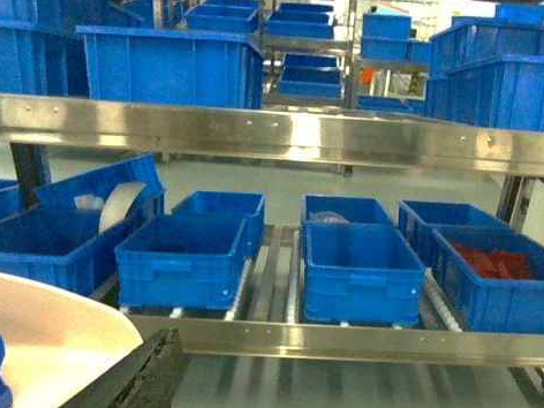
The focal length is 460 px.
> How far does the surface at [289, 370] lie from the point of view of this shot? In m, please. Answer in JSON.
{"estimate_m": 1.64}
> depth from camera for the surface at [116, 334]
In m, please. Answer in JSON.
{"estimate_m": 0.29}
> Along the viewing direction, how far away is the surface at [493, 294]? In m, please. Answer in JSON.
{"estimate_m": 1.16}
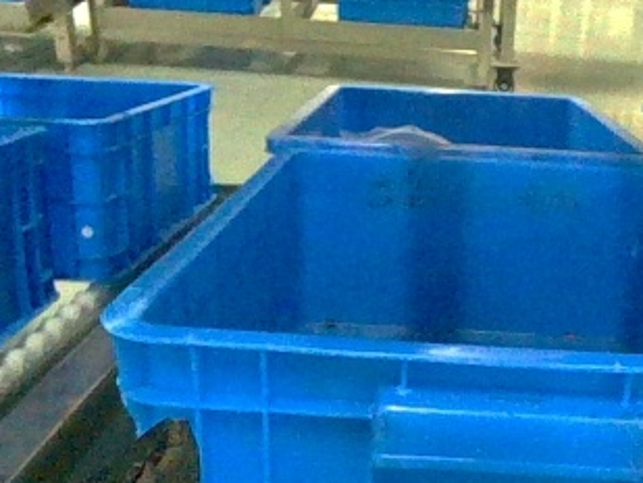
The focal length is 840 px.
> How far does the surface at [78, 371] lie from the point of view of this shot? In m, please. Answer in JSON.
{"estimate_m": 0.64}
> depth from camera for the surface at [331, 269]
In m, please. Answer in JSON.
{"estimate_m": 0.75}
> Along the viewing direction, how far away is the surface at [319, 221]? In m, please. Answer in JSON.
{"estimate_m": 0.74}
